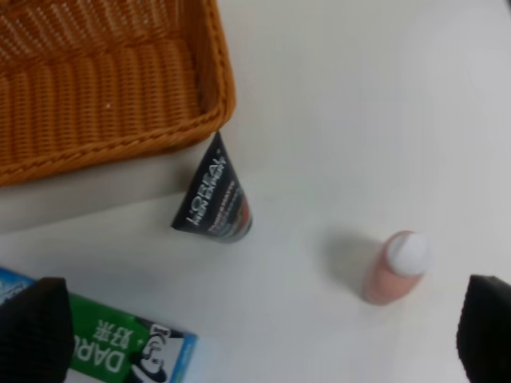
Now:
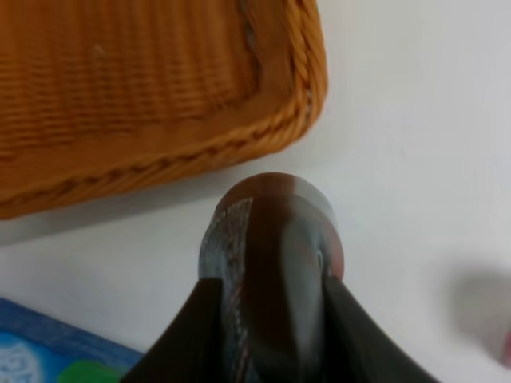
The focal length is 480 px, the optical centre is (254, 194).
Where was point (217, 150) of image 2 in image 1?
[173, 132]
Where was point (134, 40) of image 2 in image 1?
[130, 99]
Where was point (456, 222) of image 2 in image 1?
[325, 205]
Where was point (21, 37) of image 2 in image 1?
[58, 97]
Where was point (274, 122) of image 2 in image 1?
[205, 117]
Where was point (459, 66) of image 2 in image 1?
[322, 115]
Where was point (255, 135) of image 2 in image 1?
[194, 124]
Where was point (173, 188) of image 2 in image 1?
[146, 190]
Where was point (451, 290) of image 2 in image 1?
[325, 249]
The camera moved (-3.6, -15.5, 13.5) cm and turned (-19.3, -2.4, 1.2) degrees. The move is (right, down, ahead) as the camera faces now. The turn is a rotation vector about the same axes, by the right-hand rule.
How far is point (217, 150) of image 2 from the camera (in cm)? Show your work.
Match in image 1: (173, 132)
Lens distortion: small
With the camera's turn undone = (173, 132) rotated by (19.3, 2.4, -1.2) degrees = (183, -44)
Parallax in y = -44 - 150 = -194 px
Pixels from centre = -44 - 194 = -238 px
Depth = (focal length × move down - pixels from centre × move ahead) / parallax = (480 × (-15.5) - (-238) × 13.5) / (-194) = (-7440 - (-3213)) / (-194) = -4227 / (-194) = 21.8 cm
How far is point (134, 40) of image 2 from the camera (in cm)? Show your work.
Match in image 1: (130, 99)
Lens distortion: small
With the camera's turn undone = (130, 99) rotated by (19.3, 2.4, -1.2) degrees = (132, -84)
Parallax in y = -84 - 40 = -124 px
Pixels from centre = -84 - 194 = -278 px
Depth = (focal length × move down - pixels from centre × move ahead) / parallax = (480 × (-15.5) - (-278) × 13.5) / (-124) = (-7440 - (-3753)) / (-124) = -3687 / (-124) = 29.7 cm
